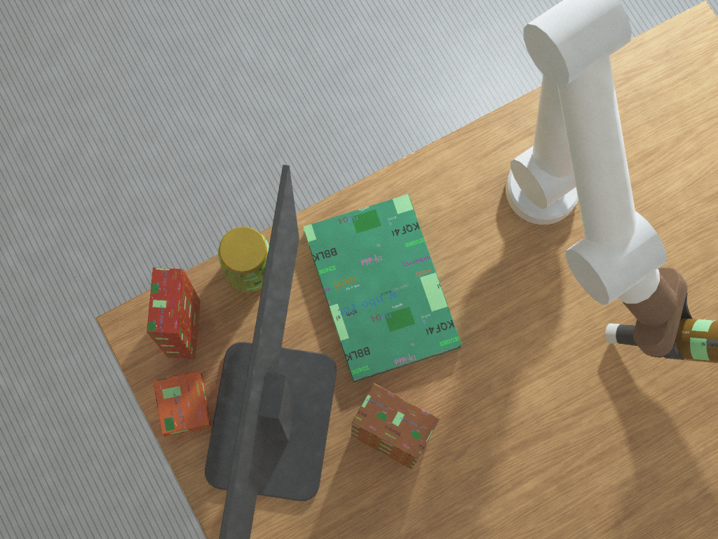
Depth to the monitor at [270, 397], please.
I'd say 4.8 ft.
From this vantage point, how far off is the book at [381, 288]?
It's 5.8 ft away.
What's the range from the camera to the box at [393, 426]?
The depth is 5.1 ft.
What distance is the spot at pixel [716, 281] from the camera at?
5.9 ft, roughly.
What distance separates the book at [381, 288] from the box at [393, 426]?
It comes to 0.9 ft.
Say the depth of the spot at pixel [312, 420].
The depth is 5.6 ft.
